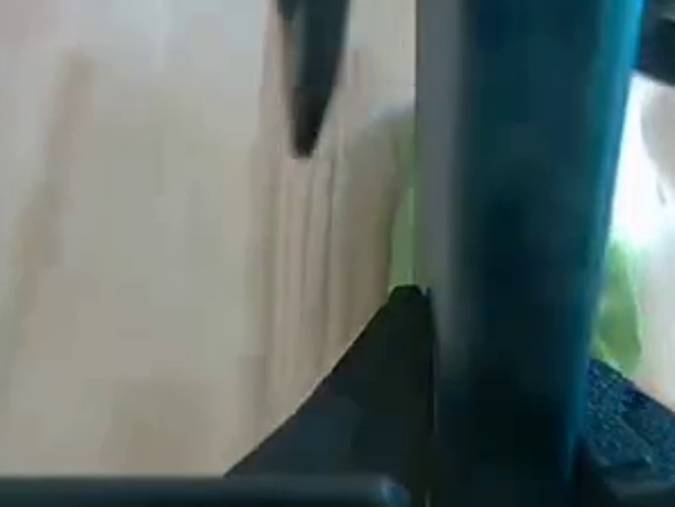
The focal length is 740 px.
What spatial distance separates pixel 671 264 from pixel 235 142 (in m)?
0.303

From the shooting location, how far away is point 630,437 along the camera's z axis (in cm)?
6.4

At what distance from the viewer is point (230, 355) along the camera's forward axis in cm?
31.5

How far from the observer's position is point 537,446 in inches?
2.45

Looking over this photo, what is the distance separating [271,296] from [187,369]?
0.160 ft

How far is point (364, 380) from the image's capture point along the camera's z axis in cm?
7.6

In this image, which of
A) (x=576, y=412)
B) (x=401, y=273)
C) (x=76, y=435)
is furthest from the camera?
(x=401, y=273)

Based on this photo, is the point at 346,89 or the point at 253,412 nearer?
the point at 253,412

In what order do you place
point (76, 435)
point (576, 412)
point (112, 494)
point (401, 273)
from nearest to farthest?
point (112, 494), point (576, 412), point (76, 435), point (401, 273)

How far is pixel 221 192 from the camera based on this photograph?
335 millimetres

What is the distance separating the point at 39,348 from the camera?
0.282 metres

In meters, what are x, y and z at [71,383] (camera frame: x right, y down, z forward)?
(-0.096, 0.047, 0.284)

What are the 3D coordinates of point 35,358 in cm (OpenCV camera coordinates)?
(-10.8, 3.7, 28.0)

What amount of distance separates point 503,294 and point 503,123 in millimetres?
14

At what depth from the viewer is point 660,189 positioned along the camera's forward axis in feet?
1.617

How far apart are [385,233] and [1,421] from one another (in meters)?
0.185

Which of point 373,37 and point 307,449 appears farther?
point 373,37

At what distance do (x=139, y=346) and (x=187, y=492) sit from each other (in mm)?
272

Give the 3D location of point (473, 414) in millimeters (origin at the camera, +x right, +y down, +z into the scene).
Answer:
(12, 14, 62)

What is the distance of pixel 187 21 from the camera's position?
0.353m

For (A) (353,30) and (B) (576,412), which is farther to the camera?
(A) (353,30)

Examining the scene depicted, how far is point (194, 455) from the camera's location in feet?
0.972
